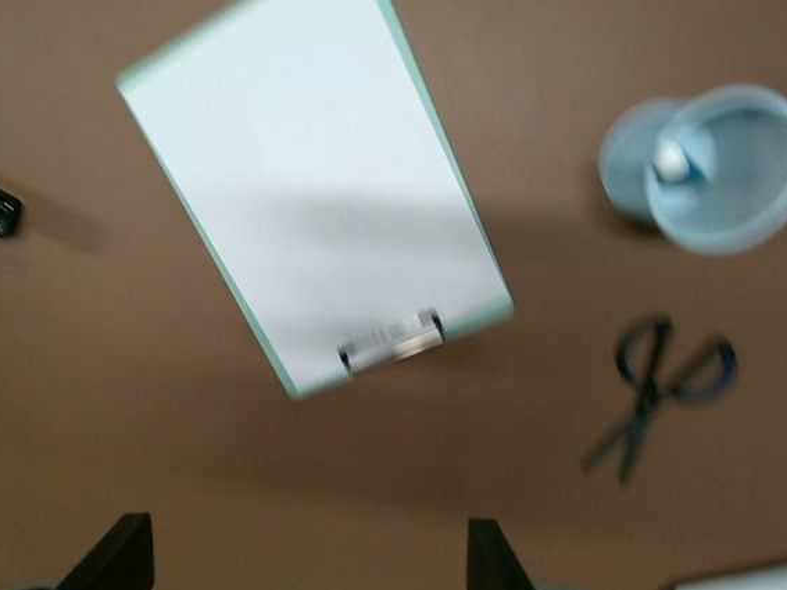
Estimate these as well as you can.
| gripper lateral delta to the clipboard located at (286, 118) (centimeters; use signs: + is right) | -4 |
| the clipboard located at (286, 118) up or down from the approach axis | up |
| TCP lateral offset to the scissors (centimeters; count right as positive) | +31 |
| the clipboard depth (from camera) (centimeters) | 43 |
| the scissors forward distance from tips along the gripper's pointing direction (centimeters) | 30 |
